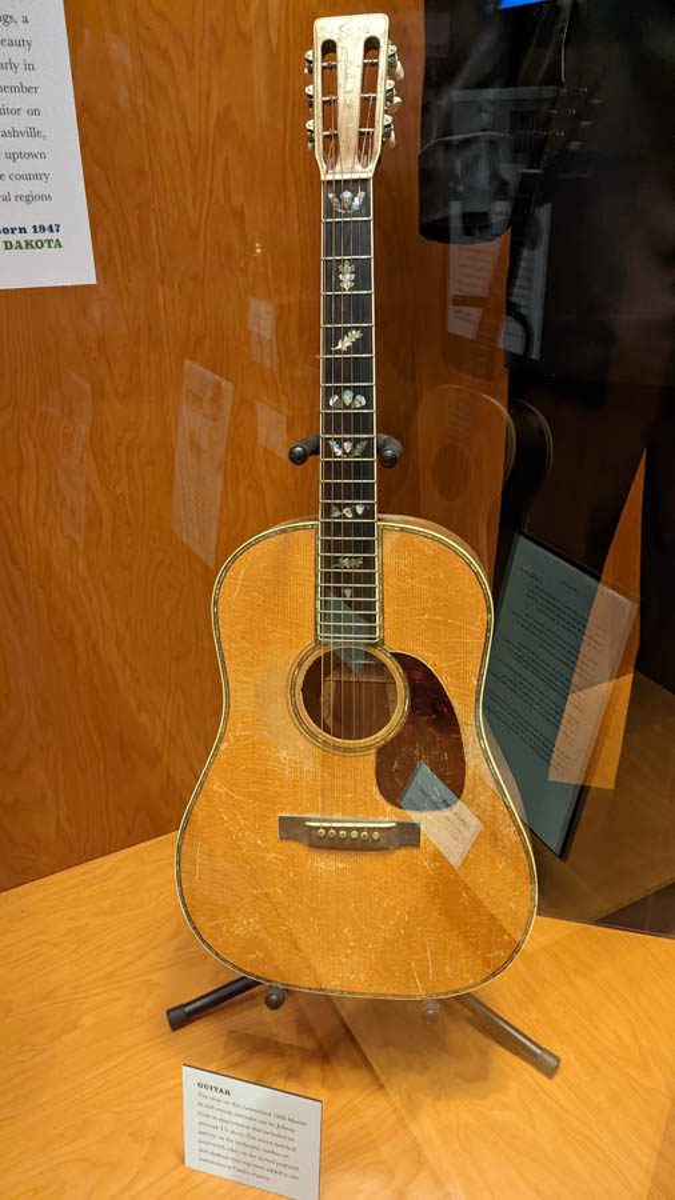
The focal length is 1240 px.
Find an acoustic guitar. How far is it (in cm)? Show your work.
Pixel: (356, 675)
Opposite edges: (343, 22), (356, 995)
Size in the image = sqrt((356 - 343)**2 + (995 - 22)**2) = 973 px
Physical size ~ 101.9 cm
Depth = focal length * physical size / size in the image = 1240 * 101.9 / 973 = 129.9 cm
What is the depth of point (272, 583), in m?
1.282
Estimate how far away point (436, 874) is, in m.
1.296
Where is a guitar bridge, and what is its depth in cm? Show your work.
Pixel: (347, 832)
Opposite edges: (279, 830), (419, 836)
Size in the image = sqrt((419 - 279)**2 + (836 - 830)**2) = 140 px
Physical size ~ 14.8 cm
Depth = focal length * physical size / size in the image = 1240 * 14.8 / 140 = 131.1 cm
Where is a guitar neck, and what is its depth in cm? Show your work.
Pixel: (346, 419)
Opposite edges: (346, 179), (350, 643)
Size in the image = sqrt((350 - 346)**2 + (643 - 179)**2) = 464 px
Physical size ~ 46.6 cm
Depth = focal length * physical size / size in the image = 1240 * 46.6 / 464 = 124.5 cm
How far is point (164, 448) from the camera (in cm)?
156.8
